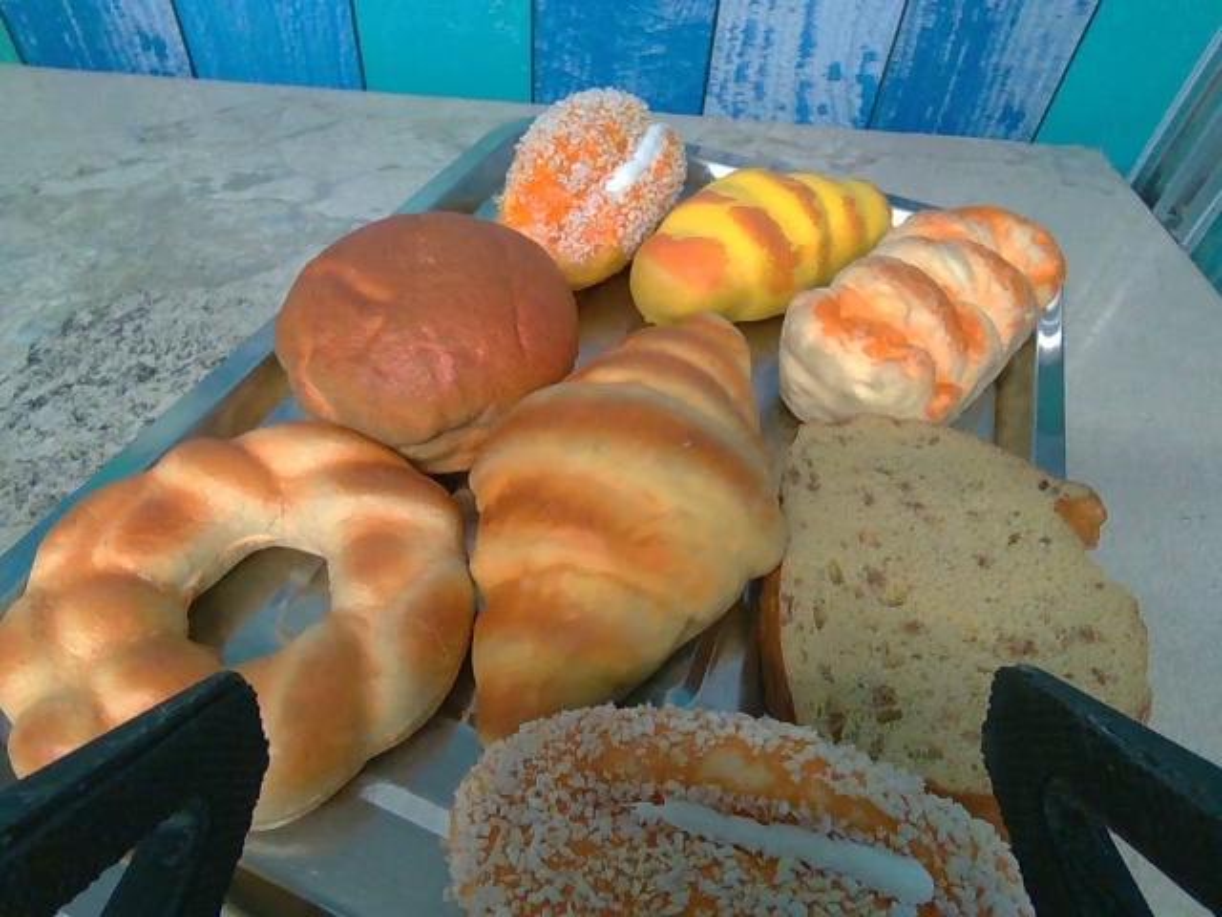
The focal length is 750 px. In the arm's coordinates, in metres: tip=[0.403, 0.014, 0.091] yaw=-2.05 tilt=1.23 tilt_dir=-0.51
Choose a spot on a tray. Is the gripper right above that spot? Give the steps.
Tray: at (373, 812)
Spot straight below the gripper: (606, 798)
Offset right in the picture ≈ -0.048 m
Offset up in the picture ≈ 0.011 m
Picture right, in the arm's axes = (cos(yaw), sin(yaw)) = (cos(-2.05), sin(-2.05)) = (-0.461, -0.887)
Picture up, in the arm's axes = (-sin(yaw), cos(yaw)) = (0.887, -0.461)
Move = offset right × picture right + offset up × picture up = -0.048 × (-0.461, -0.887) + 0.011 × (0.887, -0.461) = (0.032, 0.038) m
Target = tip + move = (0.403, 0.014) + (0.032, 0.038) = (0.435, 0.052) m
Length of the move = √(0.032² + 0.038²) = 0.050 m
Lined up (within 0.02 m)? 0.050 ≥ 0.02, so no
